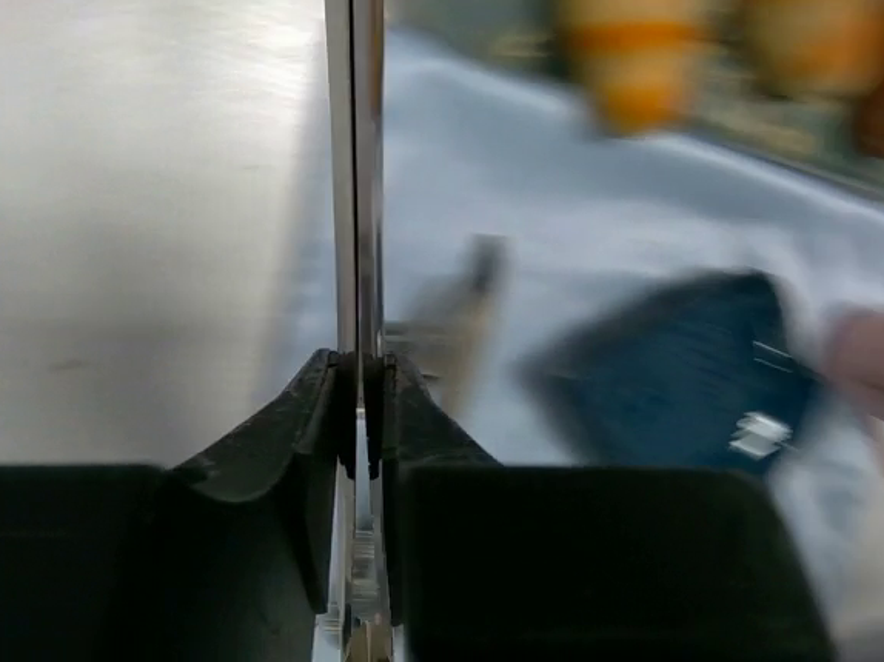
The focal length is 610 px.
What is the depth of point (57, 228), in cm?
22.1
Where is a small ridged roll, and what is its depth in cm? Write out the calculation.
Position in the image: (630, 19)
Endpoints: (559, 28), (704, 28)
Span in pixels = 704 - 559 = 145 px
Real span ≈ 6.0 cm
Depth = focal length × real span / span in pixels = 610 × 6.0 / 145 = 25.2 cm
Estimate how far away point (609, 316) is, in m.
0.333
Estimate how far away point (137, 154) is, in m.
0.225
